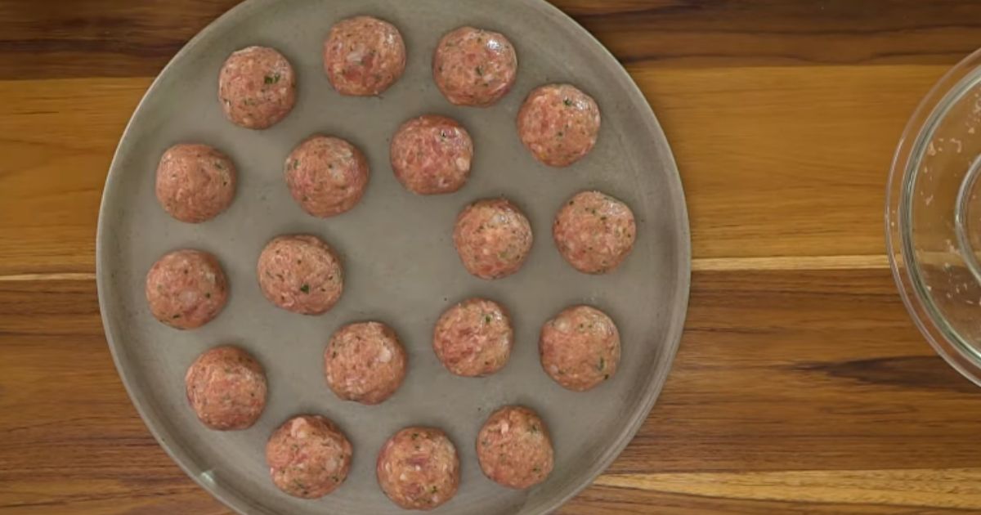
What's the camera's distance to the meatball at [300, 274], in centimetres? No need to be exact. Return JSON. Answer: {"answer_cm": 62}
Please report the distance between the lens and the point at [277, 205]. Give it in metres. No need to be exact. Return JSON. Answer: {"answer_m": 0.65}
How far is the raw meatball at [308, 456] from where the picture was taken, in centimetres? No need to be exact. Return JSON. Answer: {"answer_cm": 63}
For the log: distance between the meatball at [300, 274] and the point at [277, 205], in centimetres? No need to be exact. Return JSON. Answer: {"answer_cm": 4}
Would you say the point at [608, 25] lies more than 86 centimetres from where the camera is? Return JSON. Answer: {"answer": false}
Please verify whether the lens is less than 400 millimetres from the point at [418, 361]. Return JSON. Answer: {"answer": false}
